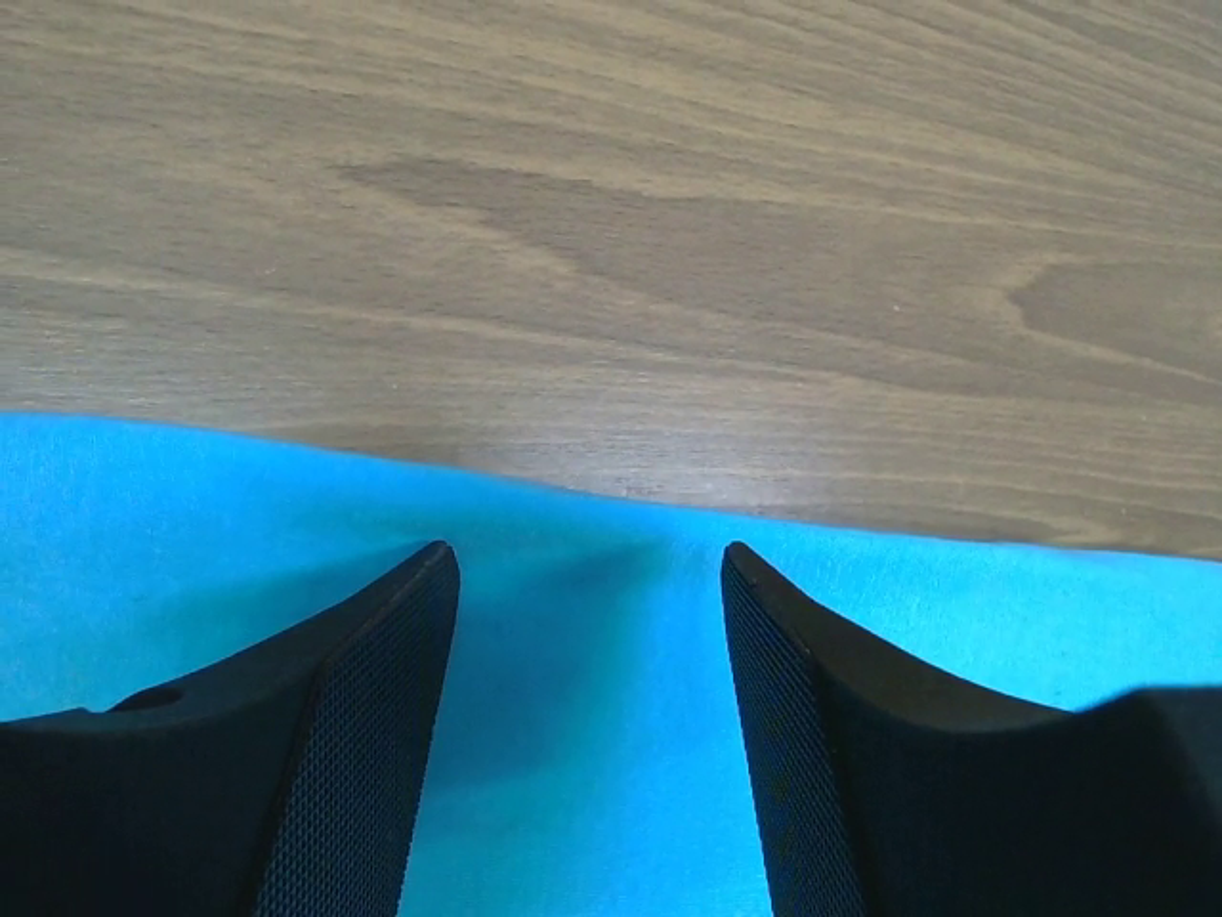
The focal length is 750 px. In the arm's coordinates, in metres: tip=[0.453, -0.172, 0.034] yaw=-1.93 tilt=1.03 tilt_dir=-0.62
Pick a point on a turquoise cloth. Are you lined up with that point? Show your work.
Turquoise cloth: at (587, 791)
Going straight down, the gripper lands at: (559, 560)
Error right in the picture ≈ 0.008 m
Error up in the picture ≈ -0.050 m
Picture right, in the arm's axes = (cos(yaw), sin(yaw)) = (cos(-1.93), sin(-1.93)) = (-0.352, -0.936)
Picture up, in the arm's axes = (-sin(yaw), cos(yaw)) = (0.936, -0.352)
Move = error right × picture right + error up × picture up = 0.008 × (-0.352, -0.936) + (-0.050) × (0.936, -0.352) = (-0.050, 0.010) m
New position = tip + move = (0.453, -0.172) + (-0.050, 0.010) = (0.403, -0.162) m
Length of the move = √((-0.050)² + 0.010²) = 0.051 m
Lined up (within 0.02 m)? 0.051 ≥ 0.02, so no
